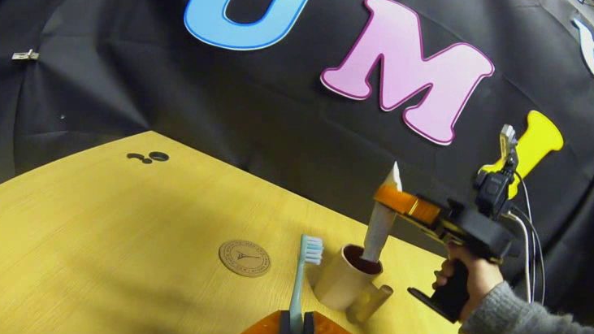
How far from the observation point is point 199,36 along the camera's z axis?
1.715 ft

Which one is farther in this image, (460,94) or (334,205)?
(334,205)

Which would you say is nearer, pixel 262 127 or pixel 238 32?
pixel 238 32

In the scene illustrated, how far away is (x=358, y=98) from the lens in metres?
0.56

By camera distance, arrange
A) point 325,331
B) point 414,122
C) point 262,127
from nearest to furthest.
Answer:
point 325,331, point 414,122, point 262,127

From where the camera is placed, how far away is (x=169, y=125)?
2.184 ft

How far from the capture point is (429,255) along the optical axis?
708 millimetres

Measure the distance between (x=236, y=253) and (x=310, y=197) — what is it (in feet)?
1.12

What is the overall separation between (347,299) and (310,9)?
65.4 cm

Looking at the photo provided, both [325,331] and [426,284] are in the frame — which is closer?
[325,331]

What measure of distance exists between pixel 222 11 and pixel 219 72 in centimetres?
18.0

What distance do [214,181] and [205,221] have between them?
0.559ft

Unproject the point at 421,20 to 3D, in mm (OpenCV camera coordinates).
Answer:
(276, -394, 457)

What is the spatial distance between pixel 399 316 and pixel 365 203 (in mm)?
363

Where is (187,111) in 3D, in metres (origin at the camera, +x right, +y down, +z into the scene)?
(-0.288, -0.174, 0.636)

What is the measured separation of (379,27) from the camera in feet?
1.58

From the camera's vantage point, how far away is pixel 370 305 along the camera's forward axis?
33.2 centimetres

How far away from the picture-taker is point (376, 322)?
1.182 ft

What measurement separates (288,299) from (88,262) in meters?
0.30

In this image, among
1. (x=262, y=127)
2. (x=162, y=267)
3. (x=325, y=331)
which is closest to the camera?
(x=325, y=331)

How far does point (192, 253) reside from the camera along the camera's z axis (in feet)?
1.17

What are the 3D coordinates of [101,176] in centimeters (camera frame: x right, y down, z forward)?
(-39.4, 0.6, 41.9)

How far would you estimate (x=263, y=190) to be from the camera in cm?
66.7
